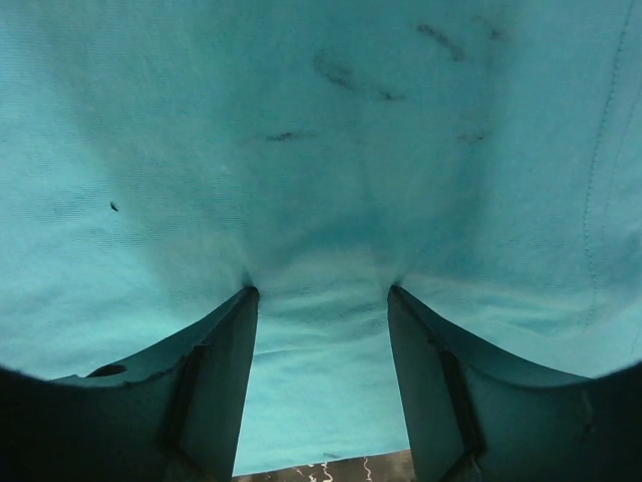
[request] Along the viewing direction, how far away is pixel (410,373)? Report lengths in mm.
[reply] ~113 mm
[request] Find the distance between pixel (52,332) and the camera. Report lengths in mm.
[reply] ~163 mm
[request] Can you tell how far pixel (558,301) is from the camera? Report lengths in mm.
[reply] ~158 mm
